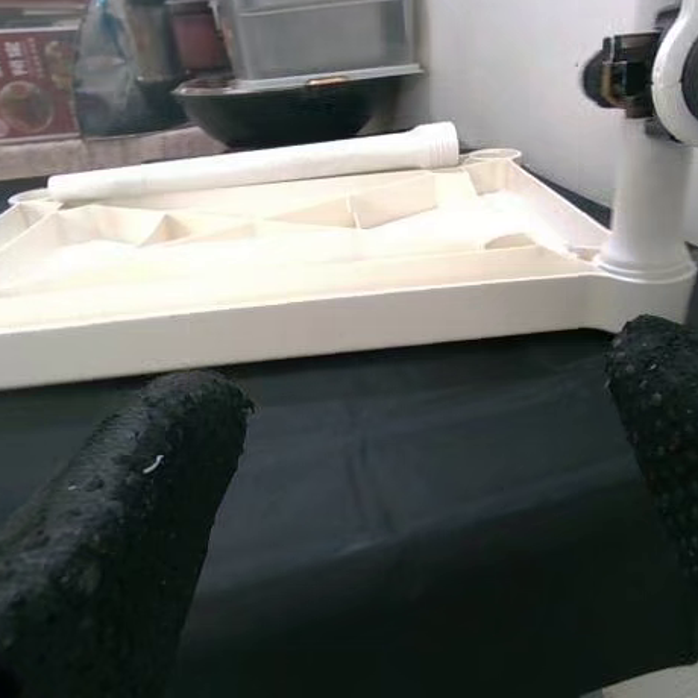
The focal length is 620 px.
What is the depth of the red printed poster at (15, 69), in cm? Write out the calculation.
Actual span ≈ 18.2 cm
Edge pixels: (14, 29), (19, 140)
Apparent span = sqrt((19 - 14)^2 + (140 - 29)^2) = 111 px
Distance from the camera = focal length * actual span / apparent span = 620 * 18.2 / 111 = 101.7 cm
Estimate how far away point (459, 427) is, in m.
0.28
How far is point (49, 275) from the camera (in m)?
0.45
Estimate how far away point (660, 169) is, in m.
0.31
